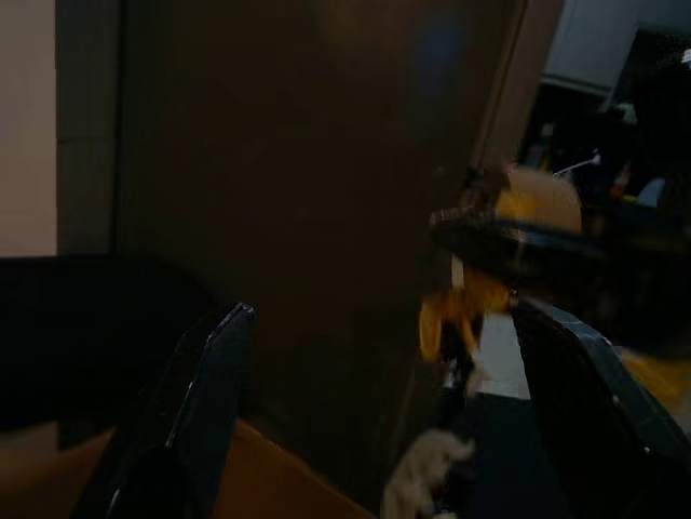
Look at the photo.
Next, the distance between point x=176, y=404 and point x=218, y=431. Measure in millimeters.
14 millimeters
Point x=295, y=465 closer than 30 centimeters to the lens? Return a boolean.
false
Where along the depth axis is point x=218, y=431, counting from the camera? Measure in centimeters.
8.1 centimeters
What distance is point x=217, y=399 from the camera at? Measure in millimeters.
82 millimeters
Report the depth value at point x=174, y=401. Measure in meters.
0.072 meters
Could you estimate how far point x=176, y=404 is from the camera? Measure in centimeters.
7.1 centimeters
